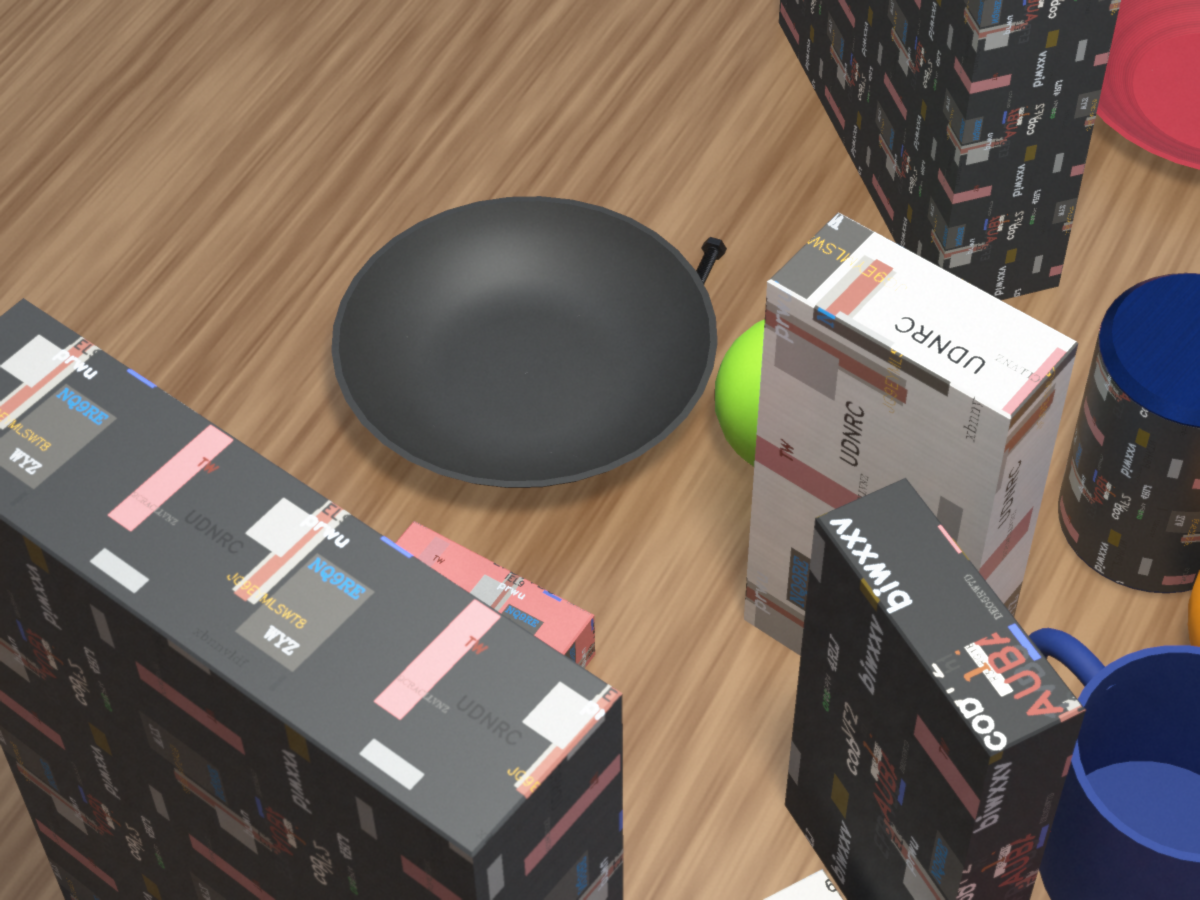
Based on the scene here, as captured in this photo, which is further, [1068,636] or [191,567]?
[1068,636]

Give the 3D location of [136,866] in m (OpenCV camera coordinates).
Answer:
(-0.144, 0.130, 0.713)

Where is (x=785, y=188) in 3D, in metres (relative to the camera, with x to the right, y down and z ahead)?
(0.083, -0.117, 1.028)

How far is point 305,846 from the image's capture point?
59.0 centimetres

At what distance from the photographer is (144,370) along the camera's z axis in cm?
96.5

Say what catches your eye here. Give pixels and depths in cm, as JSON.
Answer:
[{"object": "bolt", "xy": [710, 256], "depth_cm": 99.2}, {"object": "bowl", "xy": [524, 341], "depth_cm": 96.8}]

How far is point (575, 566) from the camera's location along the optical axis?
90.0cm

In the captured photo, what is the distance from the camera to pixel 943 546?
2.254 feet

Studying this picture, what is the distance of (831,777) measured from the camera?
0.773m

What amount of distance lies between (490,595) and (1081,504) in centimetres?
22.9

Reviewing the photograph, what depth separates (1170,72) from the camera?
1.067 meters

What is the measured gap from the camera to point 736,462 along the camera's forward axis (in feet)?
3.056

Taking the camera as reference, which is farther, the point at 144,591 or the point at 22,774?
the point at 22,774

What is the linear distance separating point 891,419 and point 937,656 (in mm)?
101

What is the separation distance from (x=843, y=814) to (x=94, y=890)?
0.254 metres

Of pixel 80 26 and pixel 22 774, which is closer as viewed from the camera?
pixel 22 774

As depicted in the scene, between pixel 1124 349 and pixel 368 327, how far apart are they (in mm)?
314

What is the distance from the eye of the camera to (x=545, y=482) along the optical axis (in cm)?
88.9
